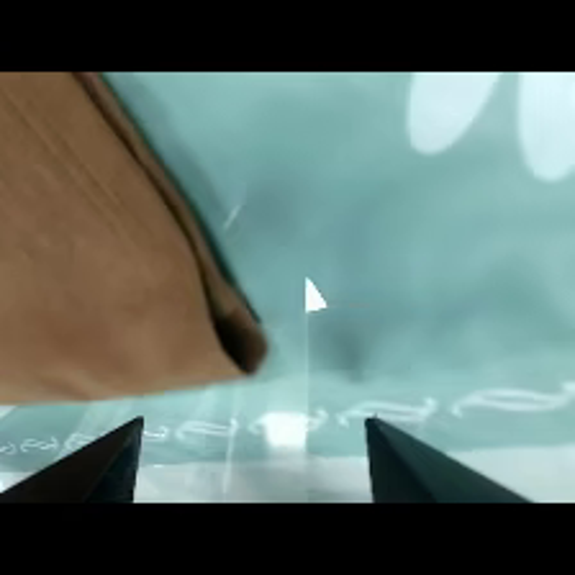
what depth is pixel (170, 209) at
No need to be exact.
167 millimetres
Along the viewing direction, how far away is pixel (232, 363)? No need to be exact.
200 millimetres
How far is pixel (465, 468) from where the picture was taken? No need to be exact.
151 millimetres
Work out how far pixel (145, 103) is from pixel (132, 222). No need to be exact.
34 millimetres
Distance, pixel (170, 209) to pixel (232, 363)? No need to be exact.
59 millimetres
